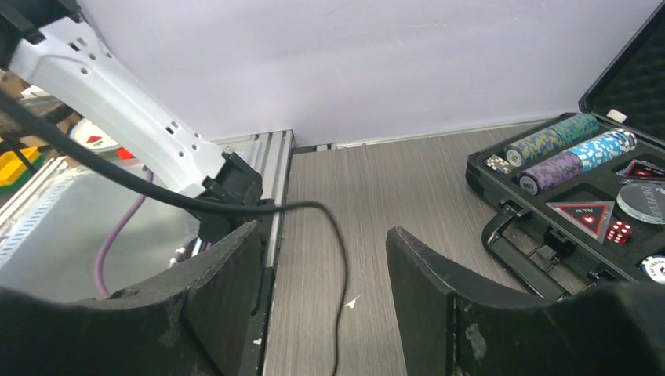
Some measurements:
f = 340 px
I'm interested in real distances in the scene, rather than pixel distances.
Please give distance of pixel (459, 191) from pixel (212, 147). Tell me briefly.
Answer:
That's roughly 35.8 cm.
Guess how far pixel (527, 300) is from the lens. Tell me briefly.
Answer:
Approximately 6.6 cm.
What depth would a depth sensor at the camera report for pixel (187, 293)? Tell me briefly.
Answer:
Maybe 7.5 cm.
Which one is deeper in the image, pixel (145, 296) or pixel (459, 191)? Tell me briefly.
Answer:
That would be pixel (459, 191).
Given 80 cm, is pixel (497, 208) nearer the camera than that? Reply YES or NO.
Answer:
YES
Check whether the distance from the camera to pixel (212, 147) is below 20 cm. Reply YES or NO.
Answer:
NO
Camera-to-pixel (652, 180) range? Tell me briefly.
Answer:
About 39.2 cm.
